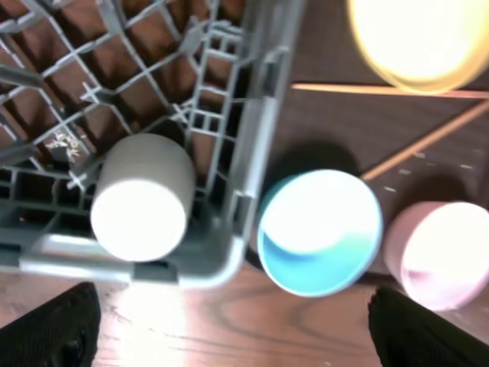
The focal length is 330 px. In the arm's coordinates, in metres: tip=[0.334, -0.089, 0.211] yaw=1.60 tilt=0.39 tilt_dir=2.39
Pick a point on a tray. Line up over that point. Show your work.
Tray: at (44, 77)
Where the gripper would land: (183, 205)
Offset right in the image ≈ -0.095 m
Offset up in the image ≈ 0.084 m
Image right, in the arm's axes = (cos(yaw), sin(yaw)) = (cos(1.60), sin(1.60)) = (-0.029, 1.000)
Image up, in the arm's axes = (-sin(yaw), cos(yaw)) = (-1.000, -0.029)
Move = offset right · image right + offset up · image up = -0.095 · (-0.029, 1.000) + 0.084 · (-1.000, -0.029) = (-0.081, -0.097) m
Target = tip + move = (0.334, -0.089) + (-0.081, -0.097) = (0.253, -0.186) m
Distance to move = √((-0.081)² + (-0.097)²) = 0.126 m
Already lined up (within 0.02 m)? 0.126 ≥ 0.02, so no
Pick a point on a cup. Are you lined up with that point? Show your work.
Cup: at (142, 207)
Where the gripper would land: (183, 205)
Offset right in the image ≈ -0.024 m
Offset up in the image ≈ 0.001 m
Image right, in the arm's axes = (cos(yaw), sin(yaw)) = (cos(1.60), sin(1.60)) = (-0.029, 1.000)
Image up, in the arm's axes = (-sin(yaw), cos(yaw)) = (-1.000, -0.029)
Move = offset right · image right + offset up · image up = -0.024 · (-0.029, 1.000) + 0.001 · (-1.000, -0.029) = (0.000, -0.024) m
Target = tip + move = (0.334, -0.089) + (0.000, -0.024) = (0.334, -0.113) m
Distance to move = √(0.000² + (-0.024)²) = 0.024 m
Lined up (within 0.02 m)? 0.024 ≥ 0.02, so no
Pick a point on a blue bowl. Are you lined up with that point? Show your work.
Blue bowl: at (316, 265)
Where the gripper would land: (183, 205)
Offset right in the image ≈ 0.144 m
Offset up in the image ≈ -0.093 m
Image right, in the arm's axes = (cos(yaw), sin(yaw)) = (cos(1.60), sin(1.60)) = (-0.029, 1.000)
Image up, in the arm's axes = (-sin(yaw), cos(yaw)) = (-1.000, -0.029)
Move = offset right · image right + offset up · image up = 0.144 · (-0.029, 1.000) + (-0.093) · (-1.000, -0.029) = (0.089, 0.147) m
Target = tip + move = (0.334, -0.089) + (0.089, 0.147) = (0.423, 0.058) m
Distance to move = √(0.089² + 0.147²) = 0.172 m
Lined up (within 0.02 m)? 0.172 ≥ 0.02, so no
